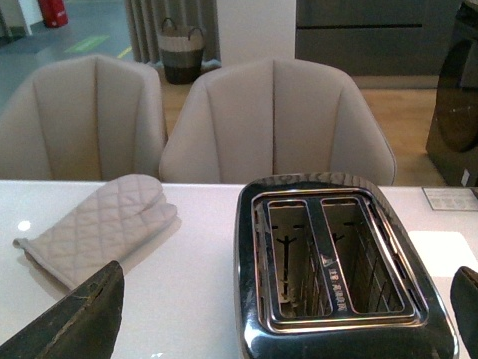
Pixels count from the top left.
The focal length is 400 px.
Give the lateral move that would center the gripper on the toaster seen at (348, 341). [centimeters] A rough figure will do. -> Estimate: 6 cm right.
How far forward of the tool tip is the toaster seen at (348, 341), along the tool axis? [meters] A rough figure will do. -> Estimated 0.10 m.
